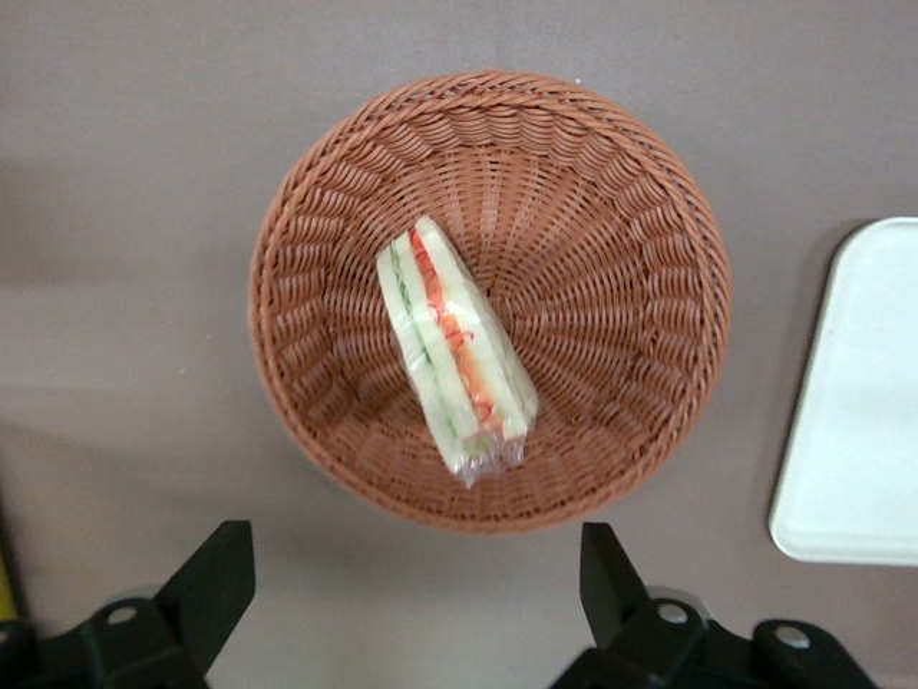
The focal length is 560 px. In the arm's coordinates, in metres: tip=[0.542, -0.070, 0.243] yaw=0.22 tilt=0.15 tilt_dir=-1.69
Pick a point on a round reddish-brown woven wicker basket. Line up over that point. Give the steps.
Round reddish-brown woven wicker basket: pixel (575, 218)
Where the gripper would land: (451, 372)
Gap right in the picture ≈ 0.076 m
Gap up in the picture ≈ 0.072 m
Picture right, in the arm's axes = (cos(yaw), sin(yaw)) = (cos(0.22), sin(0.22)) = (0.976, 0.218)
Picture up, in the arm's axes = (-sin(yaw), cos(yaw)) = (-0.218, 0.976)
Move = gap right × picture right + gap up × picture up = 0.076 × (0.976, 0.218) + 0.072 × (-0.218, 0.976) = (0.058, 0.087) m
New position = tip + move = (0.542, -0.070) + (0.058, 0.087) = (0.600, 0.017) m
Length of the move = √(0.058² + 0.087²) = 0.105 m
Lined up already (within 0.02 m)? 0.105 ≥ 0.02, so no
